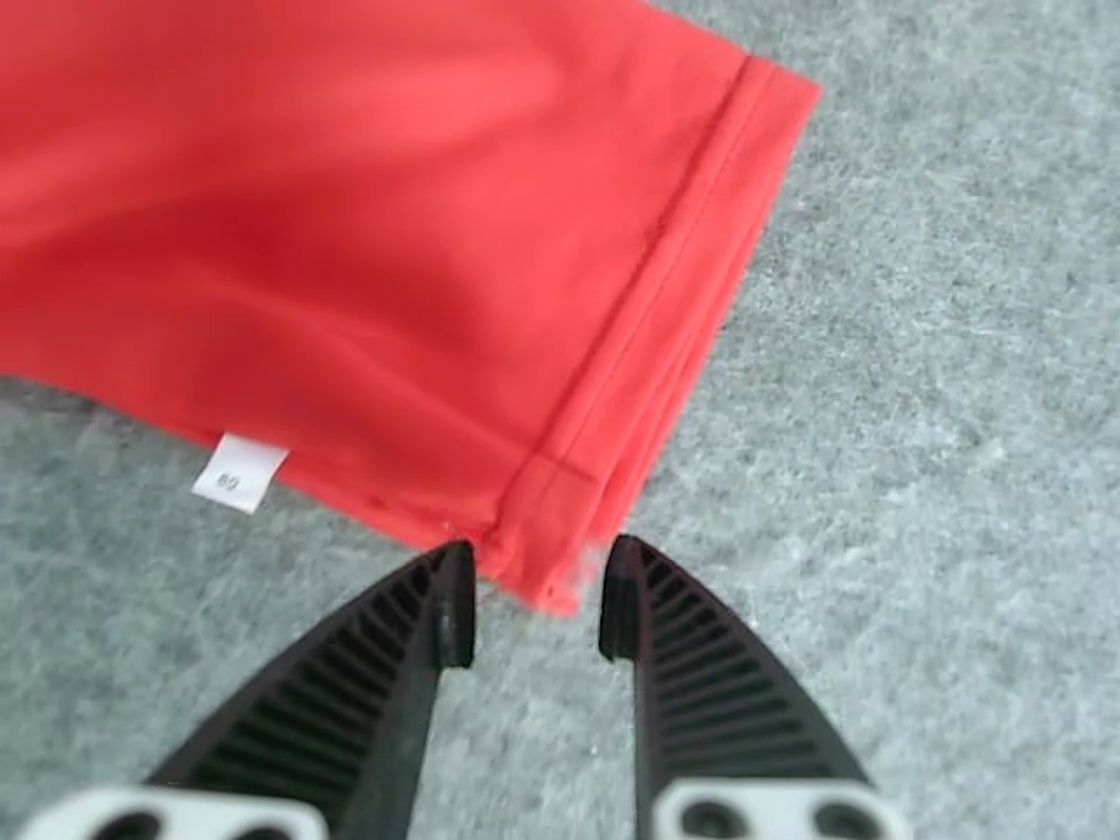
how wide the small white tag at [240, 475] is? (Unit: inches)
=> 0.6 in
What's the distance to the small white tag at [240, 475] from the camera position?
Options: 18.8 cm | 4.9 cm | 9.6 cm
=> 18.8 cm
